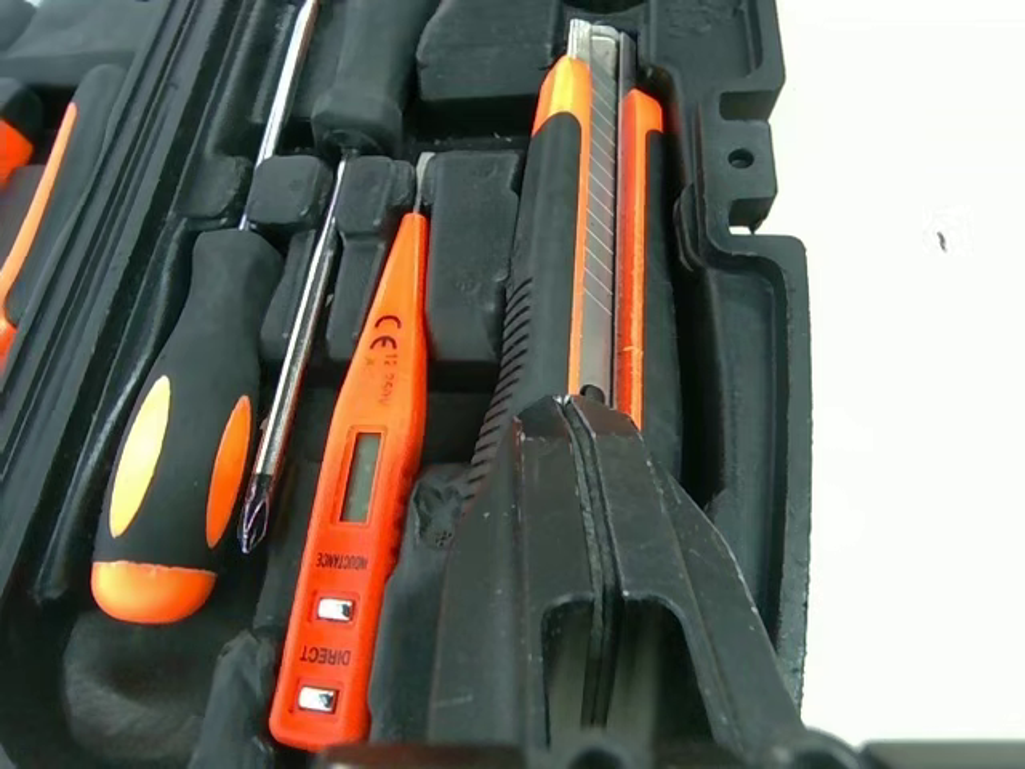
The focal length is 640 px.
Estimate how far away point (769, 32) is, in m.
0.135
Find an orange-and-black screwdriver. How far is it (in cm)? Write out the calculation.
Position in the image: (375, 439)
Edge pixels: (326, 445), (418, 462)
Apparent size = sqrt((418 - 326)^2 + (462 - 445)^2) = 94 px
Physical size ≈ 1.8 cm
Depth = focal length * physical size / apparent size = 640 * 1.8 / 94 = 12.3 cm
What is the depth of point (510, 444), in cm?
8.3
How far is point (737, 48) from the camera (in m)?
0.140
